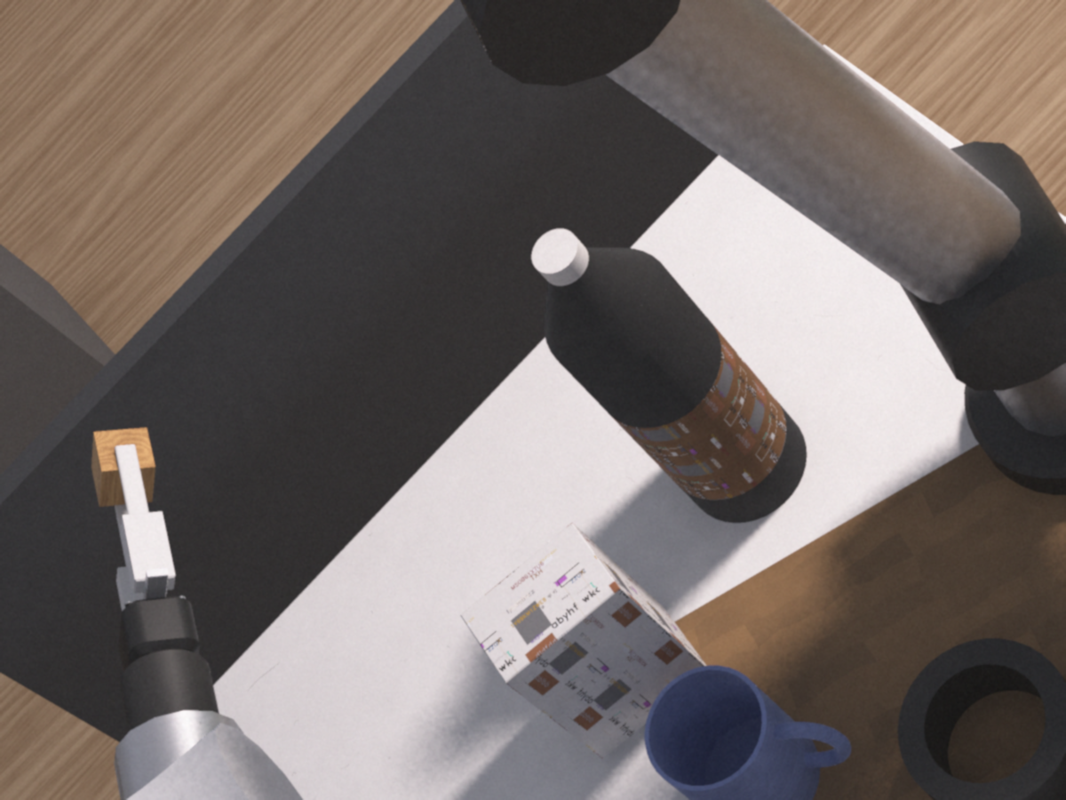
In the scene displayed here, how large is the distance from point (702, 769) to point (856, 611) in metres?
0.14

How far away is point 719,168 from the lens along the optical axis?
1.96 meters

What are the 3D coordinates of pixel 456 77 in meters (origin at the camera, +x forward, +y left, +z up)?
(1.931, 0.055, 0.232)

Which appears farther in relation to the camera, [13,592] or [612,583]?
[13,592]

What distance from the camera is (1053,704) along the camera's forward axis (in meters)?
1.61

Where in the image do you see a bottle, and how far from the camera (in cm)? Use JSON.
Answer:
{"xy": [668, 378], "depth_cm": 165.4}

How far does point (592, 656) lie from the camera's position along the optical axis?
66.85 inches

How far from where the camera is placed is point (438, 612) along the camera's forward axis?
1.90m

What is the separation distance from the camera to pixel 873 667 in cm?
173.0

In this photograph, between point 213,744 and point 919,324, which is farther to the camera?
point 919,324

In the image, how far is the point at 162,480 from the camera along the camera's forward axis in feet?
6.50

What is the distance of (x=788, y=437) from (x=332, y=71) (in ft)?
4.85

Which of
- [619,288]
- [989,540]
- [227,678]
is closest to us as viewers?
[619,288]

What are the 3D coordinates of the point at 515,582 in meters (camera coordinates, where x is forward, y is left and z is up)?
(1.698, 0.011, -0.116)

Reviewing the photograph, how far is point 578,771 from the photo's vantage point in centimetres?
179.2

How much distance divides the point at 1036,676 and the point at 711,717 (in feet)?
0.72

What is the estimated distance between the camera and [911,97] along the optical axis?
109.26 inches

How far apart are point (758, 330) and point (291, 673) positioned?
0.41 metres
